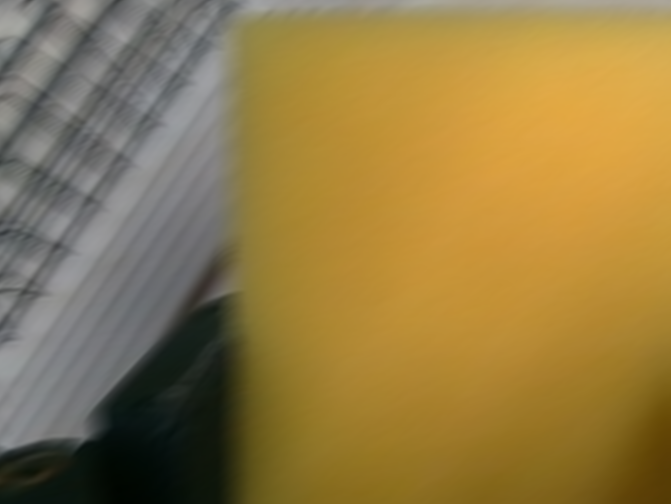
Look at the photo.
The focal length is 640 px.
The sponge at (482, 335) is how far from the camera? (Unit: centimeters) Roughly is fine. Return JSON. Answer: {"value_cm": 8}
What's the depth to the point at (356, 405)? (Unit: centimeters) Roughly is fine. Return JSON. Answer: {"value_cm": 8}
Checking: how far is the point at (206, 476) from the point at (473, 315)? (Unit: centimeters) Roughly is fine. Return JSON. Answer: {"value_cm": 4}
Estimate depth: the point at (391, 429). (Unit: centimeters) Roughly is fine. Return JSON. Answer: {"value_cm": 8}
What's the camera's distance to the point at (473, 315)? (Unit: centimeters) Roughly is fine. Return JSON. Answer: {"value_cm": 8}
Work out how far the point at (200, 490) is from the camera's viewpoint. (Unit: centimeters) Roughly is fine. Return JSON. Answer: {"value_cm": 7}
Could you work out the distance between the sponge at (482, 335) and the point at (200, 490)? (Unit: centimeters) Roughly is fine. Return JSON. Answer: {"value_cm": 4}
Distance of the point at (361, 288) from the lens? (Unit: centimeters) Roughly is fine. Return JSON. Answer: {"value_cm": 8}
